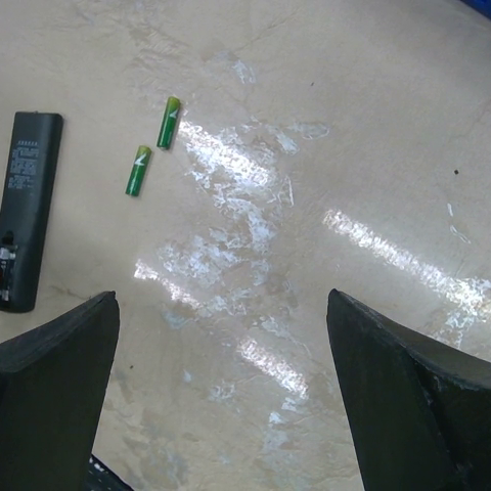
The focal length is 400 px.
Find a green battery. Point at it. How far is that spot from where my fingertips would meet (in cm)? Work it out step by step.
Where the fingertips would meet: pixel (221, 300), depth ~ 14.9 cm
Green battery: pixel (172, 112), depth ~ 33.7 cm
Forward = object depth - fingertip depth = 33.7 - 14.9 = 18.8 cm
Right of the fingertips ~ -4.3 cm
Down from the fingertips ~ -13.5 cm
Distance = sqrt(forward**2 + right**2 + down**2) = sqrt(18.8**2 + (-4.3)**2 + (-13.5)**2) = 23.5 cm
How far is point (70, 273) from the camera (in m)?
0.360
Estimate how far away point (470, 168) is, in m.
0.283
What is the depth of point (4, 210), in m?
0.361
